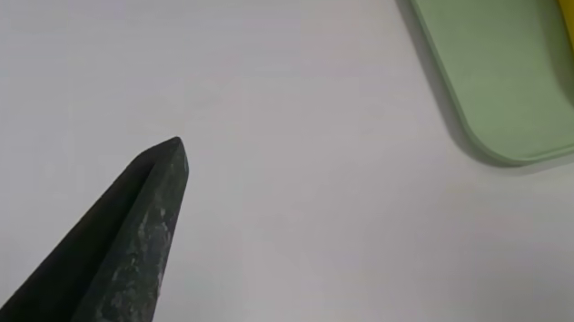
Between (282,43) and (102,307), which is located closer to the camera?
(102,307)

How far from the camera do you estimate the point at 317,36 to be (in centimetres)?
38.6

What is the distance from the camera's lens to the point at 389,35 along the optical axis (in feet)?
1.267

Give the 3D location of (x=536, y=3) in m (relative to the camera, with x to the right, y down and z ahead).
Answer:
(0.176, -0.112, 0.396)

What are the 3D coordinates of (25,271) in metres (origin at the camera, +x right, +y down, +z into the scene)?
(-0.135, 0.058, 0.323)

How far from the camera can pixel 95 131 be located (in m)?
0.358

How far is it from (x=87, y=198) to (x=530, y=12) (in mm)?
311

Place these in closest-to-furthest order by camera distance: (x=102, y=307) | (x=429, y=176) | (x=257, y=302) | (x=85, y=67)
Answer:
(x=102, y=307), (x=257, y=302), (x=429, y=176), (x=85, y=67)

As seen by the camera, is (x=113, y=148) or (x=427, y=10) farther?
(x=427, y=10)

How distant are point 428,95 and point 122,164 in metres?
0.189

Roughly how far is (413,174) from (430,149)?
0.067ft

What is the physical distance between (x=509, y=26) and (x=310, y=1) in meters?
0.137

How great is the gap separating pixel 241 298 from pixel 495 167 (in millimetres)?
169

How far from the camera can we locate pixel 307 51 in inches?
15.02

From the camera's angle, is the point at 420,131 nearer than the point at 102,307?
No

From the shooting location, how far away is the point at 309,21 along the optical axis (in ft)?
1.283

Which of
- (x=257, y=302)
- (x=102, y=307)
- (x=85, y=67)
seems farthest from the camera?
(x=85, y=67)

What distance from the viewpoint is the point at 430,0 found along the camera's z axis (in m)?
0.396

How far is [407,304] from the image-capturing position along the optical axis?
31.1cm

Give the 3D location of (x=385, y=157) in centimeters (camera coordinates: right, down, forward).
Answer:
(6.0, -0.2, 34.9)

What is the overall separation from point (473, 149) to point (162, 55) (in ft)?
0.665

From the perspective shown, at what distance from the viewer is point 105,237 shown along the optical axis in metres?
0.098

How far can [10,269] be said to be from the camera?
32.4 cm
